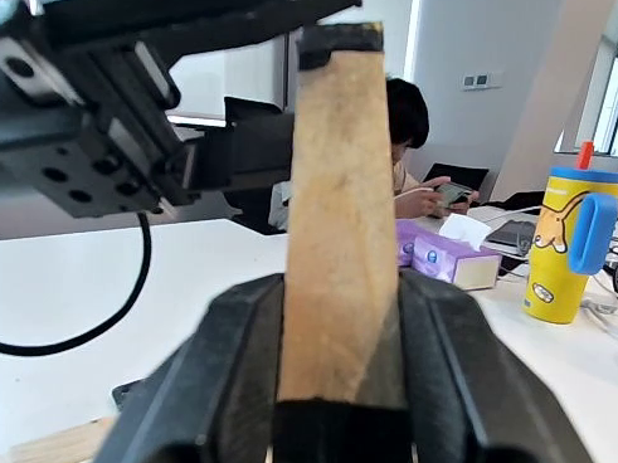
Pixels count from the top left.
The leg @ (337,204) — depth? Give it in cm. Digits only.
10.1

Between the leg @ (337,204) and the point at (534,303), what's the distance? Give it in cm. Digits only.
52.7

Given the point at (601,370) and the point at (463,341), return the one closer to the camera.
point at (463,341)

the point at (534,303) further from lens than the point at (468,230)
no

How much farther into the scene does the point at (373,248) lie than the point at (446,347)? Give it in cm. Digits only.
3.4

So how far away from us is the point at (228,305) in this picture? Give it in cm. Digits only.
7.5

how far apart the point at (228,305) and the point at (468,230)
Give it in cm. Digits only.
62.1

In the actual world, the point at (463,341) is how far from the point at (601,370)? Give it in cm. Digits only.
45.6

